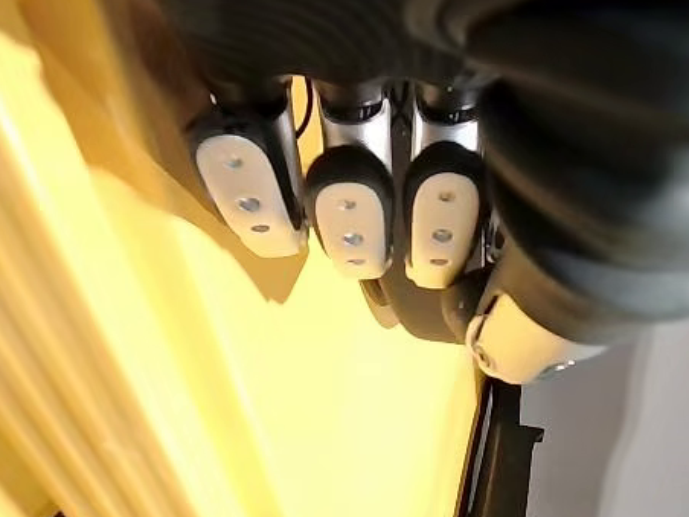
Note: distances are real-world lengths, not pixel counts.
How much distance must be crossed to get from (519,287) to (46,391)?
0.10 meters

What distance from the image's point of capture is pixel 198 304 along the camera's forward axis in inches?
4.15

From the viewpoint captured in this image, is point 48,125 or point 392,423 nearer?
point 48,125

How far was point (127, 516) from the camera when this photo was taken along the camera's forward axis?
114mm

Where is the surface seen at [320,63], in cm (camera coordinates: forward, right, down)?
(7.4, -0.3, -2.9)

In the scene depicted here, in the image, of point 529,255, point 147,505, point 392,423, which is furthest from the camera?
point 392,423

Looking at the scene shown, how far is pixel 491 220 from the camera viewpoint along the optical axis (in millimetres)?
105

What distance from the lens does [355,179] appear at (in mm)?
97

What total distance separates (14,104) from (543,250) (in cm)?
7.7

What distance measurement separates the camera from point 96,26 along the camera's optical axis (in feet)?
0.27

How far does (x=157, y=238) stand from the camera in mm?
95

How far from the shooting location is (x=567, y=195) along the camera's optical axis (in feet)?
0.16

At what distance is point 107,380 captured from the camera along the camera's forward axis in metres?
0.09

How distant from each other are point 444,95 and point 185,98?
0.181ft

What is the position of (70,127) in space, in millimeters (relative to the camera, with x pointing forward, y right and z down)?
(80, -43, -20)

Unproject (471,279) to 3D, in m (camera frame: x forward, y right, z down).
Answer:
(0.113, 0.032, 0.005)

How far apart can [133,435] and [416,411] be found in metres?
0.18

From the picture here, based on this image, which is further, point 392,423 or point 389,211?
point 392,423

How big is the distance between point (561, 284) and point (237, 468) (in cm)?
9.3

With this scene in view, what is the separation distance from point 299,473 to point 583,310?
0.371 feet

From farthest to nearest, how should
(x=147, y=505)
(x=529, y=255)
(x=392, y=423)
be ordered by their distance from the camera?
(x=392, y=423) → (x=147, y=505) → (x=529, y=255)

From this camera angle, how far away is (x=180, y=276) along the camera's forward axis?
10.1cm

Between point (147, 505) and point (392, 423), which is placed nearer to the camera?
point (147, 505)
